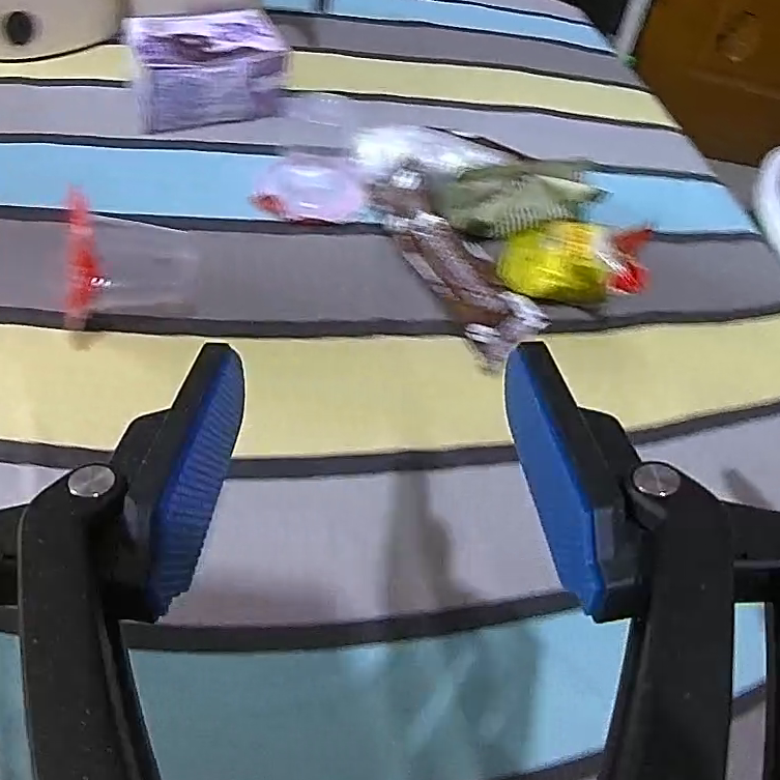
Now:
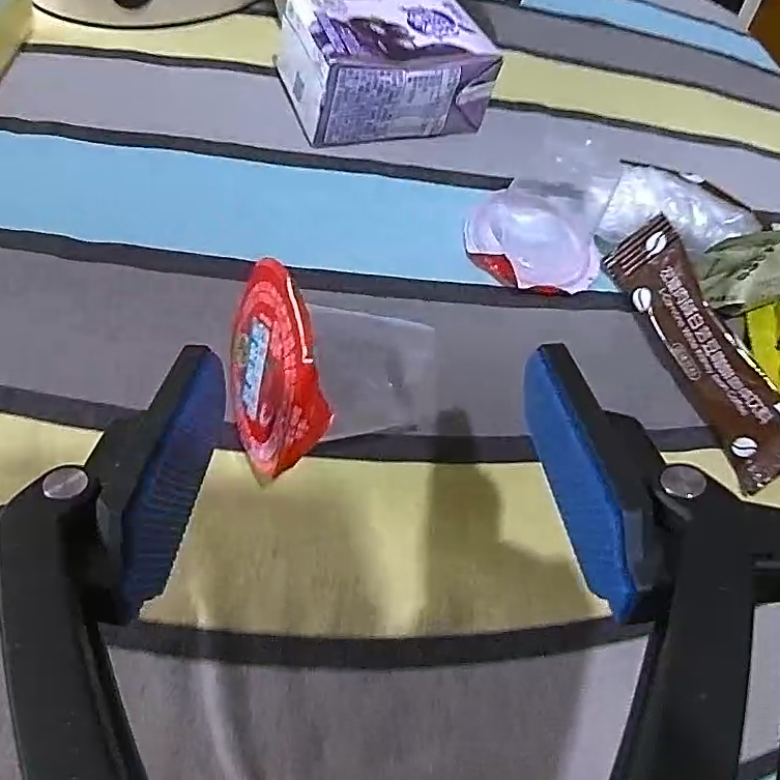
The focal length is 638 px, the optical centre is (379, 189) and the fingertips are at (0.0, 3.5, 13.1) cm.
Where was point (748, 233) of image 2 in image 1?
[500, 168]
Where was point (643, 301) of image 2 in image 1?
[394, 226]
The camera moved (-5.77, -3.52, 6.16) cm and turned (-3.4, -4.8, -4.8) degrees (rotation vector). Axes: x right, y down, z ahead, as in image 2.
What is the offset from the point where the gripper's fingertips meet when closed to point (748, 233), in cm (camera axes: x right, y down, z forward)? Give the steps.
In image 1: (500, 168)
Lens distortion: too large to triangulate
Estimated depth: about 20.2 cm
Right of the camera: about 13.3 cm
Down from the camera: about 1.6 cm
Offset = (right, down, depth) - fingertips = (13.3, 1.6, 20.2) - (0.0, 3.5, 13.1) = (13.3, -1.9, 7.1) cm
If I closed now, would that point be between the fingertips? no
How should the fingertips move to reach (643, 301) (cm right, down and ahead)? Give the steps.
In image 1: (394, 226)
Lens distortion: too large to triangulate
Estimated depth: about 19.1 cm
Right of the camera: about 8.5 cm
Down from the camera: about 3.6 cm
Offset = (right, down, depth) - fingertips = (8.5, 3.6, 19.1) - (0.0, 3.5, 13.1) = (8.5, 0.1, 6.0) cm
If I closed now, would that point be between the fingertips? no
